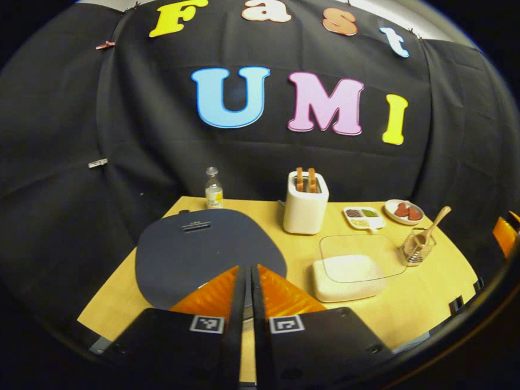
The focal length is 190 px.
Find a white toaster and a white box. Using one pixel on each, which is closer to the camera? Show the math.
White toaster: at (306, 204), depth: about 53.3 cm
White box: at (350, 277), depth: about 34.4 cm
Comparison: 34.4 < 53.3
Closer to the camera: white box
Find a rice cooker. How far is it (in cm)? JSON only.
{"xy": [207, 256], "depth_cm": 26.1}
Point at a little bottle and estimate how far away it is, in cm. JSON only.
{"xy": [213, 188], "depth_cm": 69.0}
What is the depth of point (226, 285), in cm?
11.4
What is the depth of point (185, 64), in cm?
66.1
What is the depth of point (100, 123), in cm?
66.3
